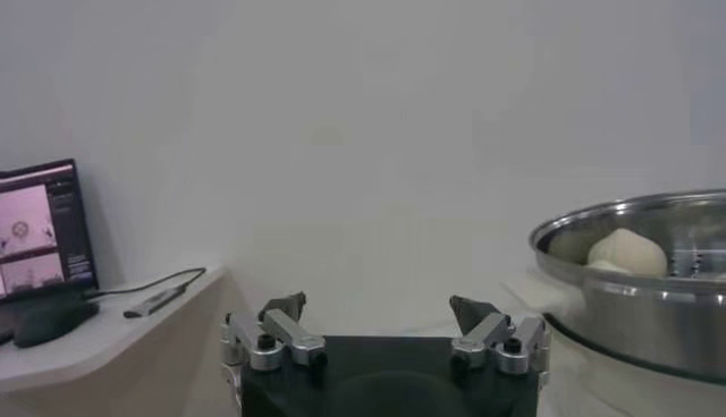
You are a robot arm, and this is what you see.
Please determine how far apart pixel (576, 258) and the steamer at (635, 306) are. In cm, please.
That's roughly 19.9 cm.
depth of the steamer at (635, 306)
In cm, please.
It's roughly 26.9 cm from the lens.
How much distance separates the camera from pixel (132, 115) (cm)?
Roughly 68.4 cm from the viewpoint.
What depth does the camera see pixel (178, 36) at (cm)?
Roughly 66.4 cm from the viewpoint.
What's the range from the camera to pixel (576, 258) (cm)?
I'd estimate 45.7 cm.
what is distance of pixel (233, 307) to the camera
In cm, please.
Roughly 71.4 cm.
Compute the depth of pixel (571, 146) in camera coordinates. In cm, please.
65.3 cm or so.
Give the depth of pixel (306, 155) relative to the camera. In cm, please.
Pixel (306, 155) sits about 67.3 cm away.
